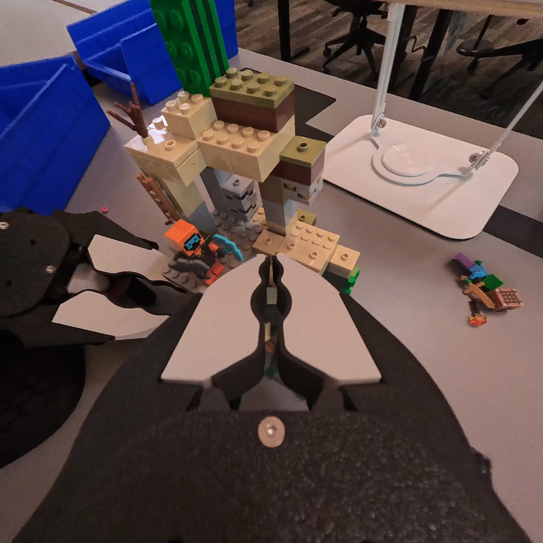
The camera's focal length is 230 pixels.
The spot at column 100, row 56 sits 505 mm from the camera.
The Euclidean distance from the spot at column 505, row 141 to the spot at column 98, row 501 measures 497 mm.
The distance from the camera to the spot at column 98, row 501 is 40 mm.
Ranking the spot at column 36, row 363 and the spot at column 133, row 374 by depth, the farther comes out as the spot at column 36, row 363.
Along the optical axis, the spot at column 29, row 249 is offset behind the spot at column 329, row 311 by 71 mm.
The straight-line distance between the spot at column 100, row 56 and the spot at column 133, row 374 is 752 mm.
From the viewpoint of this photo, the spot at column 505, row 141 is 313 mm away.
